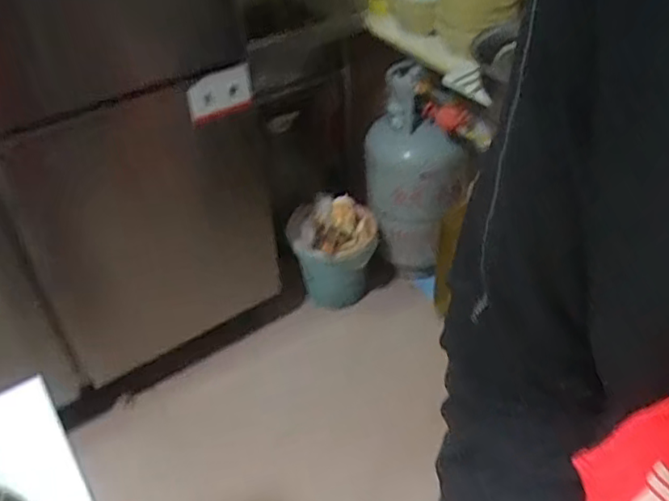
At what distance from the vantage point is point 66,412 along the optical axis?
4.913 ft

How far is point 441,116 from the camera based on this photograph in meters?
1.58

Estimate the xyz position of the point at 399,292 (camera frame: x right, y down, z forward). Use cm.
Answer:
(20.0, 13.0, 189.7)

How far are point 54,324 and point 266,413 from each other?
0.56 metres

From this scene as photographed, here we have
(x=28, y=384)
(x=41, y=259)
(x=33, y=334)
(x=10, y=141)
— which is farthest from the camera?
(x=33, y=334)

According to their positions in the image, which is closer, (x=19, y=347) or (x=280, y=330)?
(x=19, y=347)

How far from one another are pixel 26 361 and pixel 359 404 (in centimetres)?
84.0

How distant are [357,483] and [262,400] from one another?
12.71 inches

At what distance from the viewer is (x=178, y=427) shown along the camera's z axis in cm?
153.6

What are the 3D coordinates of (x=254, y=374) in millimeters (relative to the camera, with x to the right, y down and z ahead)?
(-218, 336, 1677)

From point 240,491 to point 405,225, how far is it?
82.3 centimetres

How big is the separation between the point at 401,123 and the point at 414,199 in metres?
0.21

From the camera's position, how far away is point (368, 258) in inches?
68.17

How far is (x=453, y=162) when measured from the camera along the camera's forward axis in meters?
1.66

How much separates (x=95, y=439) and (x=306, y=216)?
79.5cm

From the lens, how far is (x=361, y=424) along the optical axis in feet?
5.24

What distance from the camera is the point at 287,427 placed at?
5.185ft

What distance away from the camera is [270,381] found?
1.67 meters

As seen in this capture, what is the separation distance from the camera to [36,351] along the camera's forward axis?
1513 mm

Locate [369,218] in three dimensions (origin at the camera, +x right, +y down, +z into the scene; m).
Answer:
(0.099, -0.089, 1.734)

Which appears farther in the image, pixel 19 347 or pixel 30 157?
pixel 19 347

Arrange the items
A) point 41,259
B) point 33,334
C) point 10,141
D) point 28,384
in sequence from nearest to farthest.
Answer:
1. point 28,384
2. point 10,141
3. point 41,259
4. point 33,334

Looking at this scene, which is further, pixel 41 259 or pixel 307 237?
pixel 307 237
